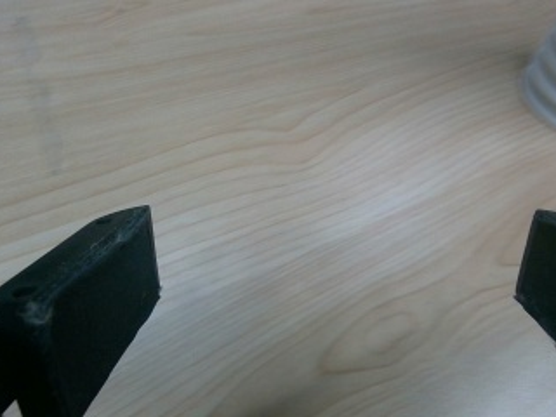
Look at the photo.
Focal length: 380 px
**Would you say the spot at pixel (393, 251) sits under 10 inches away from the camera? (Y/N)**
Y

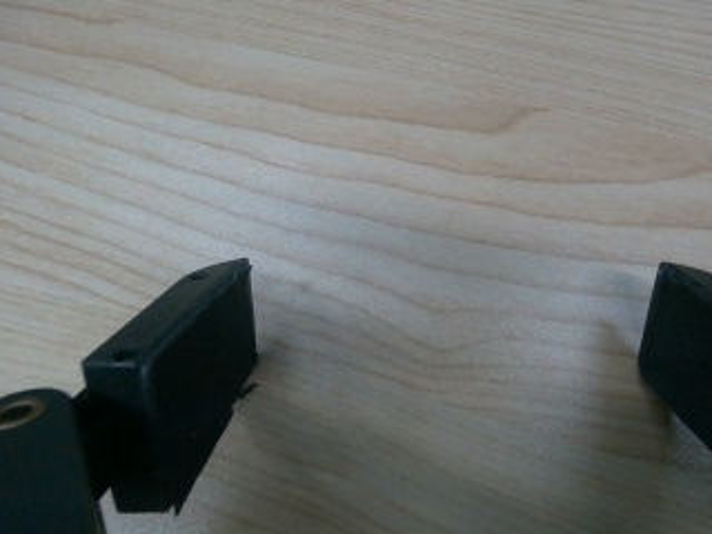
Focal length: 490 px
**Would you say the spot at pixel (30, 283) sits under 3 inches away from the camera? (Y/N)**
N

